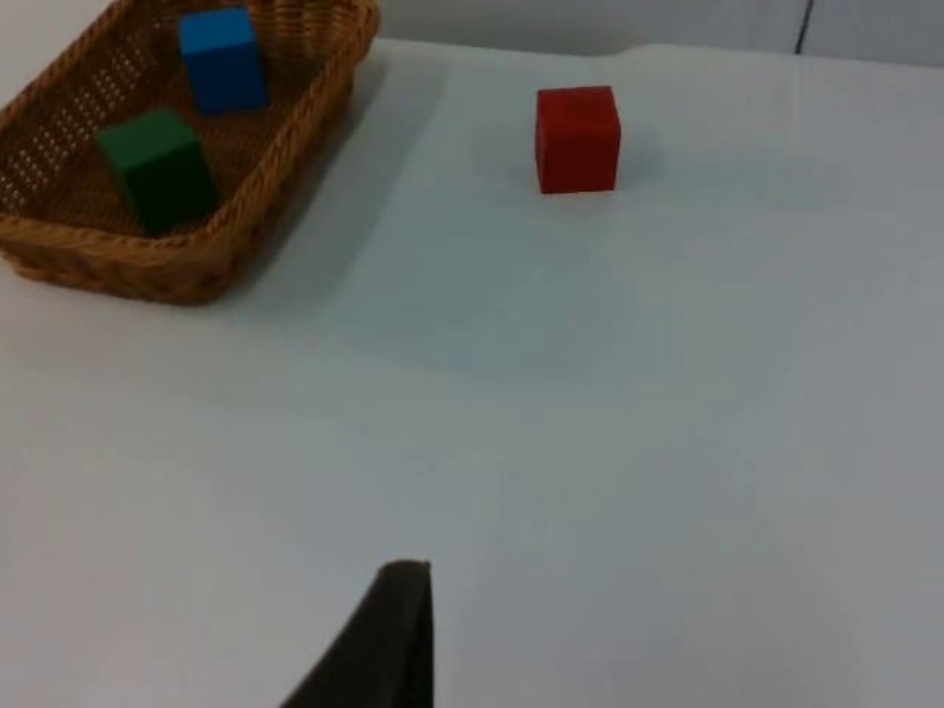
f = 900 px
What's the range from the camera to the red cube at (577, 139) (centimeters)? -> Roughly 57.1 cm from the viewpoint.
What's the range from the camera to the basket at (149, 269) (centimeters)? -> Roughly 49.0 cm from the viewpoint.
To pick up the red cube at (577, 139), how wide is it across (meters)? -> Somewhere near 0.054 m.
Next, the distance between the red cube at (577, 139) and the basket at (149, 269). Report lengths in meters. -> Estimated: 0.271 m.
